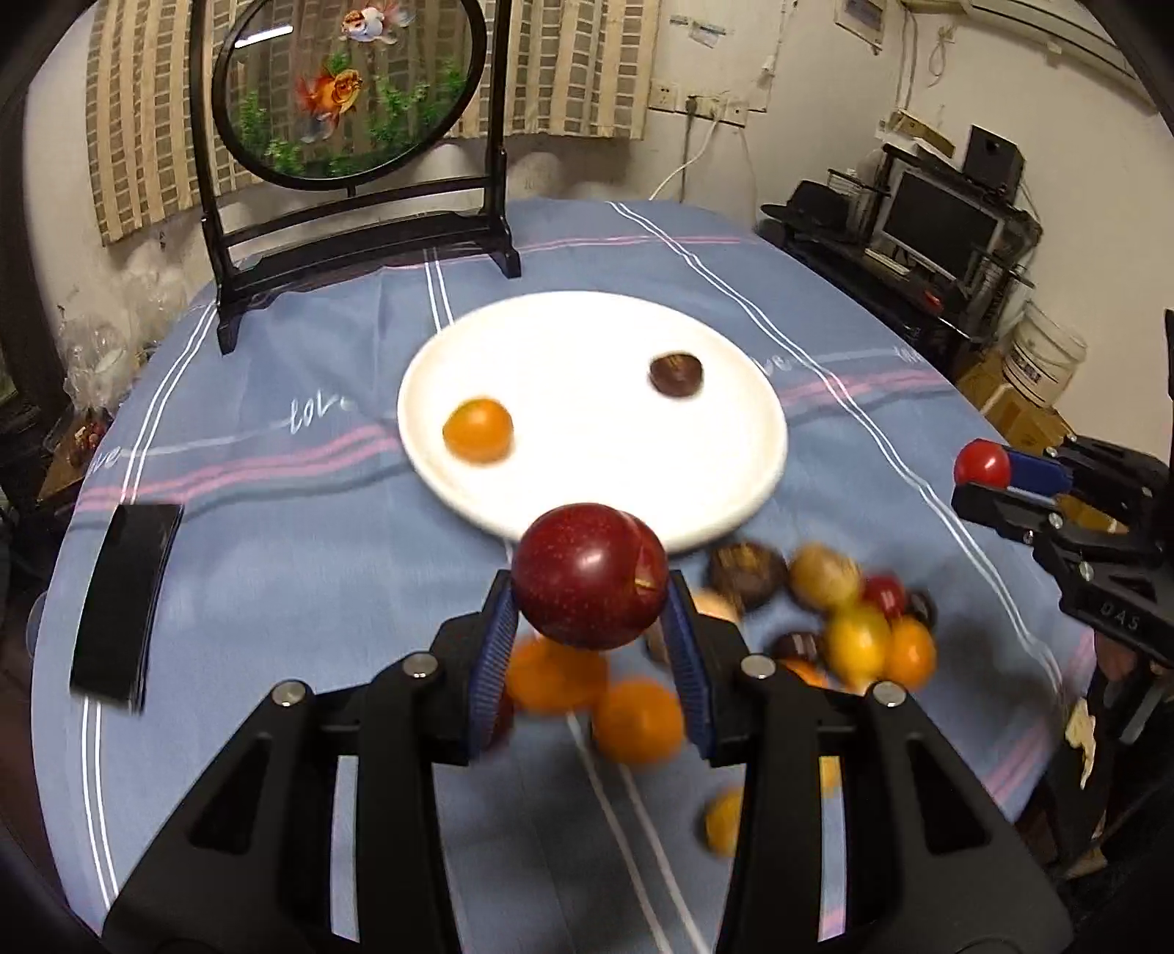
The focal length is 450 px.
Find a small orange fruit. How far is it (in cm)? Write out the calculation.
Position in the image: (478, 430)
Opposite edges: (442, 431), (513, 431)
Apparent size = 513 − 442 = 71 px
Physical size ≈ 4.2 cm
Depth = focal length × physical size / apparent size = 450 × 4.2 / 71 = 26.6 cm
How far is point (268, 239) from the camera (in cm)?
82.9
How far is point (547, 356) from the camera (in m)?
0.35
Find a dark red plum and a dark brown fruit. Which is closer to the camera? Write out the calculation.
Dark red plum: pixel (591, 577), depth ≈ 9.7 cm
Dark brown fruit: pixel (676, 375), depth ≈ 32.1 cm
Compare the depths: 9.7 < 32.1
Closer: dark red plum
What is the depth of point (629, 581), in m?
0.10
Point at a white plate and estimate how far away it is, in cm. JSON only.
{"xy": [742, 485], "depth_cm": 26.3}
